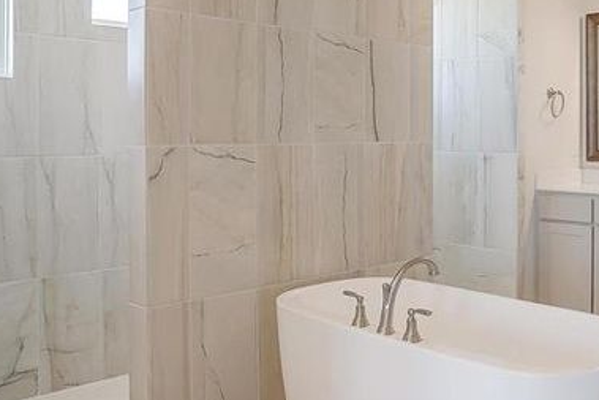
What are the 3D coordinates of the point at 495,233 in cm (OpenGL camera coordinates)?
(114, -20, -401)

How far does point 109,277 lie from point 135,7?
1.62 metres

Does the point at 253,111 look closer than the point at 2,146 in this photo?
Yes

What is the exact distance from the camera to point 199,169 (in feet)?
9.08

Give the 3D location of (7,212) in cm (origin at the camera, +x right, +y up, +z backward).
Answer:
(-128, -4, -353)

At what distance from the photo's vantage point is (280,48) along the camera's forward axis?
2.93 m

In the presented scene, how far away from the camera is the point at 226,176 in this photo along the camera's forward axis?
9.29 ft

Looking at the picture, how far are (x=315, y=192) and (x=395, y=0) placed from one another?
3.32 feet

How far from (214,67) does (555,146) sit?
2306mm

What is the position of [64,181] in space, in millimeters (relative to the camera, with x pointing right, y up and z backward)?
(-1087, 102, -3659)

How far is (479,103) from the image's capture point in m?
4.07

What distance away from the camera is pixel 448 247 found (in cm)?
428

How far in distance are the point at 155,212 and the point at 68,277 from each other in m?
1.24

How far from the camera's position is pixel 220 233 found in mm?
2833

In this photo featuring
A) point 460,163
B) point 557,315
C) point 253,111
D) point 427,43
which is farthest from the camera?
point 460,163

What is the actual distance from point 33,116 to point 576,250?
9.33ft

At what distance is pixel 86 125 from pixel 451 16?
7.06 ft

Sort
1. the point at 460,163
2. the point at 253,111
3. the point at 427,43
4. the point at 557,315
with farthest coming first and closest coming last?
1. the point at 460,163
2. the point at 427,43
3. the point at 253,111
4. the point at 557,315

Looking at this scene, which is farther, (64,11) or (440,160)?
(440,160)

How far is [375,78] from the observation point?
128 inches

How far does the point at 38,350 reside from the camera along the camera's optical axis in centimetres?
365

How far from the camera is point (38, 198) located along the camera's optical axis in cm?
360

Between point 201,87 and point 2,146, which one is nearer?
point 201,87
